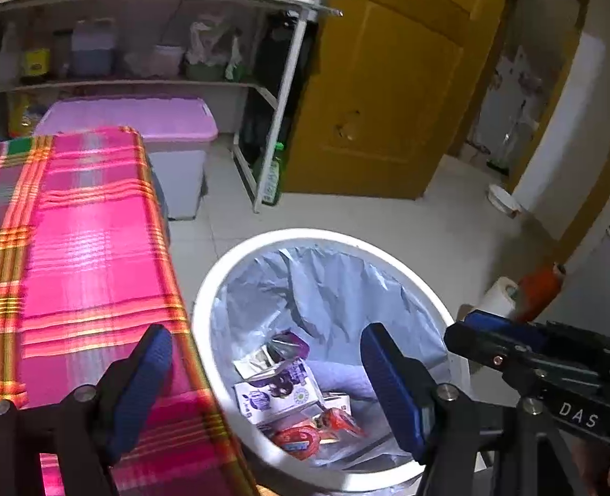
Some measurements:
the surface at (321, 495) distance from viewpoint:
0.161 m.
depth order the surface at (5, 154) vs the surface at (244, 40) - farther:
The surface at (244, 40).
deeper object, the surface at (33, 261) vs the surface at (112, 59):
The surface at (112, 59).
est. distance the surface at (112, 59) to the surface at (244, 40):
0.486 m.
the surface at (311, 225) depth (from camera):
1.171 m.
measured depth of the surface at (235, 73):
1.005 m.
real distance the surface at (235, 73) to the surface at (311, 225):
0.623 m.
